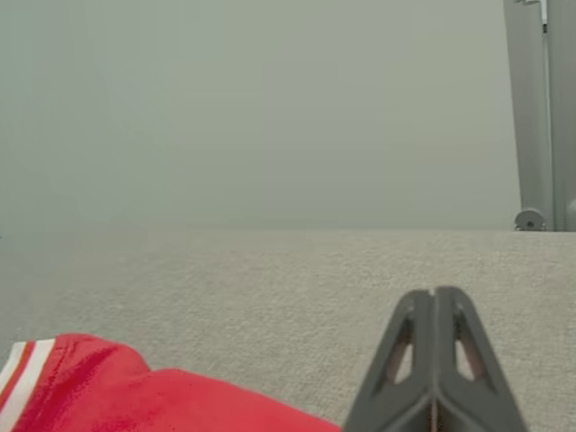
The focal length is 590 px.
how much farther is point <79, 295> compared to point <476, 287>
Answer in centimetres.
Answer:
12.6
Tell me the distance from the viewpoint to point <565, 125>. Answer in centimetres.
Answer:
60.7
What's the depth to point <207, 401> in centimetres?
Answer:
23.8
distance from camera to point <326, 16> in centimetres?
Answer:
68.1
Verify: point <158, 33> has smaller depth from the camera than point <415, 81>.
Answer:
no
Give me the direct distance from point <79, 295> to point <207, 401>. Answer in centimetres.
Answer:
24.0
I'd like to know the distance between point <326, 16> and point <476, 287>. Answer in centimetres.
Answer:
44.9
